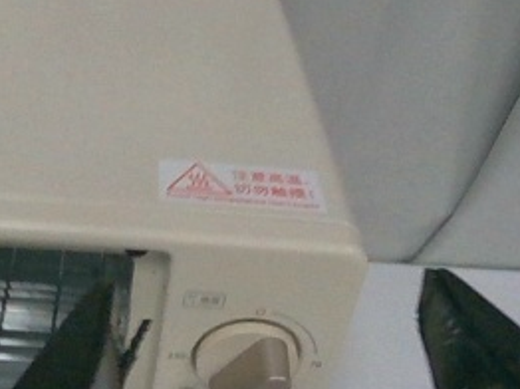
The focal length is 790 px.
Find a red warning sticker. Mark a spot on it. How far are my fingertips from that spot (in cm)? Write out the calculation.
Where the fingertips would meet: at (234, 290), depth: about 10.0 cm
Red warning sticker: at (221, 183), depth: about 27.4 cm
Ahead = object depth - fingertip depth = 27.4 - 10.0 = 17.4 cm
Right of the fingertips: about 0.9 cm
Down from the fingertips: about 0.2 cm
Straight-line distance = sqrt(ahead^2 + right^2 + down^2) = sqrt(17.4^2 + 0.9^2 + 0.2^2) = 17.4 cm
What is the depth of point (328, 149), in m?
0.303
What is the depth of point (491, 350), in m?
0.081
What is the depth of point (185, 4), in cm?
39.5
